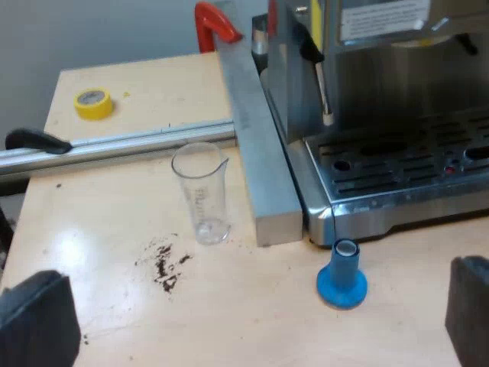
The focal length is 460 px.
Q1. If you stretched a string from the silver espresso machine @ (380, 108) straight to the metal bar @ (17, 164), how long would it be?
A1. around 46.3 cm

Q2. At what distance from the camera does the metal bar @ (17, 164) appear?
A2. around 60.5 cm

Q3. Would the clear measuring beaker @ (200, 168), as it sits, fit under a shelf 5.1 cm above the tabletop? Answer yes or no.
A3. no

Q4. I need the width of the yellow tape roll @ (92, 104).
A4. around 5.3 cm

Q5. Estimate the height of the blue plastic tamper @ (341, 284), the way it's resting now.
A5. around 7.1 cm

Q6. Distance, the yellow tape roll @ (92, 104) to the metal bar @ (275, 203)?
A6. around 36.3 cm

